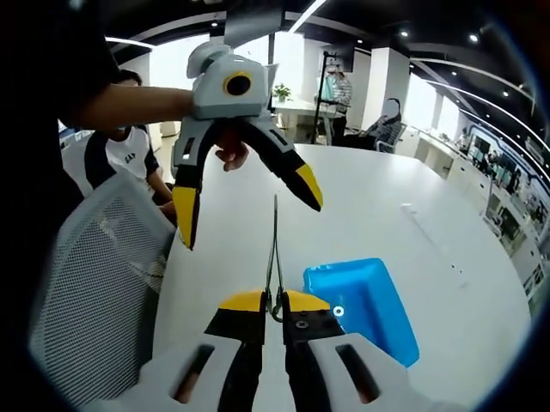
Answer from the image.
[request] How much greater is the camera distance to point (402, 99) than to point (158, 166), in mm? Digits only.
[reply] 2175
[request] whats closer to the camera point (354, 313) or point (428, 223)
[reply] point (354, 313)
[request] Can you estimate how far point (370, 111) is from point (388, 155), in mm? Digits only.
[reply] 3707
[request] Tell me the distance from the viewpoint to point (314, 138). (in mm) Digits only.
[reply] 2157
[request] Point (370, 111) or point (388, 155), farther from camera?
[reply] point (370, 111)
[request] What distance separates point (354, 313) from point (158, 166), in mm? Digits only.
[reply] 1001
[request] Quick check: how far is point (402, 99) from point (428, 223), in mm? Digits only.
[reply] 4553
